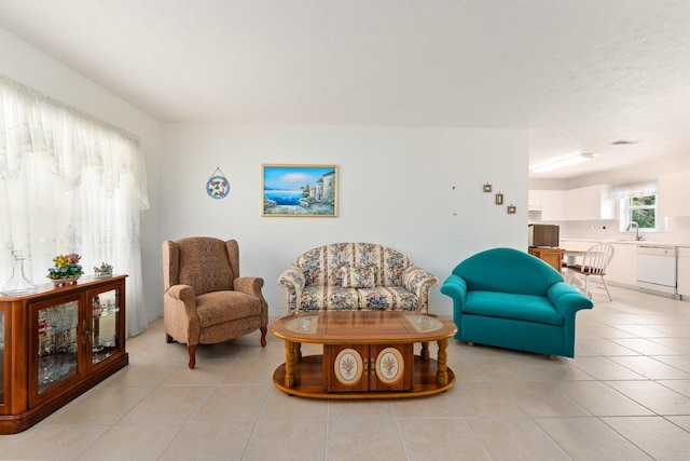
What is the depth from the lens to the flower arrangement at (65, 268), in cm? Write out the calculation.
Opposite edges: (47, 271), (83, 271)
Actual size across the view ≈ 25.1 cm
Size in the image = 83 - 47 = 36 px
Focal length ≈ 320 px
Depth = focal length · actual size / size in the image = 320 · 25.1 / 36 = 223.1 cm
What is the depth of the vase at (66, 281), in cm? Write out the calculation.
Opposite edges: (49, 280), (79, 278)
Actual size across the view ≈ 21.0 cm
Size in the image = √((79 - 49)² + (280 - 278)²) = 30 px
Depth = focal length · actual size / size in the image = 320 · 21.0 / 30 = 224.0 cm
